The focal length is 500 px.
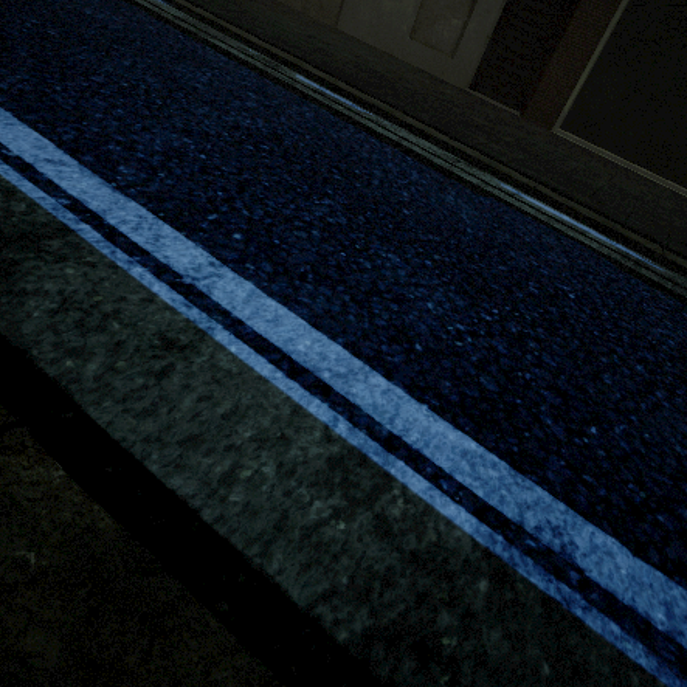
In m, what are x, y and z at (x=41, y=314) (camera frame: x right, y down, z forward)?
(-0.79, -0.08, 1.35)

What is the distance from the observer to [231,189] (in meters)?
2.28

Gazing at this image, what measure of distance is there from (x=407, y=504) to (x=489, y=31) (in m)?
9.67

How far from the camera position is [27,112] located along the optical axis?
221 centimetres

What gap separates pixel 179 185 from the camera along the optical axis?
2.14m

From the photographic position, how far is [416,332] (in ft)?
6.02

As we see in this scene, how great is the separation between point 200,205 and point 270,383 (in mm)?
1037

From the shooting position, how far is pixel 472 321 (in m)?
2.05

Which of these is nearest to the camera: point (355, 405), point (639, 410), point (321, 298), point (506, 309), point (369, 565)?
point (369, 565)

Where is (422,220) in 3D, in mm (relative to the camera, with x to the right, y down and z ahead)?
(460, -706, 2801)

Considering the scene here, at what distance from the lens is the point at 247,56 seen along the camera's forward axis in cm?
480

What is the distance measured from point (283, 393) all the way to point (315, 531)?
398mm

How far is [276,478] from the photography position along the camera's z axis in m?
1.16

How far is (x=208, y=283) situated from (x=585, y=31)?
892 centimetres

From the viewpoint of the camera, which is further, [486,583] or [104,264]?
[104,264]

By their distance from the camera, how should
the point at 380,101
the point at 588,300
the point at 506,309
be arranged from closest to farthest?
the point at 506,309 → the point at 588,300 → the point at 380,101

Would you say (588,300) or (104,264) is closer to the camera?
(104,264)

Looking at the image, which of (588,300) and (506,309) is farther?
(588,300)

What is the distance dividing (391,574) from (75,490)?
645mm

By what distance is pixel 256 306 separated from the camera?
1.64 metres

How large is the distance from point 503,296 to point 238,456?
1619mm

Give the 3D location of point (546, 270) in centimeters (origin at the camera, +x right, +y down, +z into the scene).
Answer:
(120, -43, 284)

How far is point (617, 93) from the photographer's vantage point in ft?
25.5
